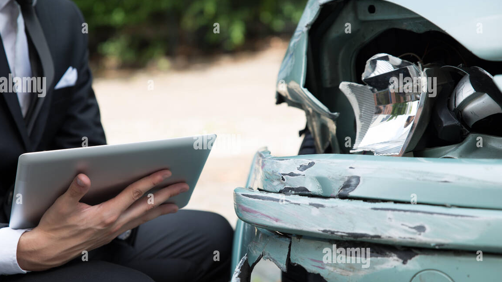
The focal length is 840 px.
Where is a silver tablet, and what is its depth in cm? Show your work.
Position in the image: (103, 171)
Edges: (15, 190), (209, 151)
Size in pixels = sqrt((209 - 15)**2 + (190 - 151)**2) = 198 px
Physical size ~ 24.4 cm
Depth = focal length * physical size / size in pixels = 840 * 24.4 / 198 = 103.5 cm
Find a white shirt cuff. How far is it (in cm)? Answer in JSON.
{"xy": [1, 253], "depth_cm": 105.1}
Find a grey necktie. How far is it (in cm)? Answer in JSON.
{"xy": [35, 49], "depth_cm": 123.1}
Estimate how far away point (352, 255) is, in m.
0.914
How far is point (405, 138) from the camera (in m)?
0.993
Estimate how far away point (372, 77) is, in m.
1.038
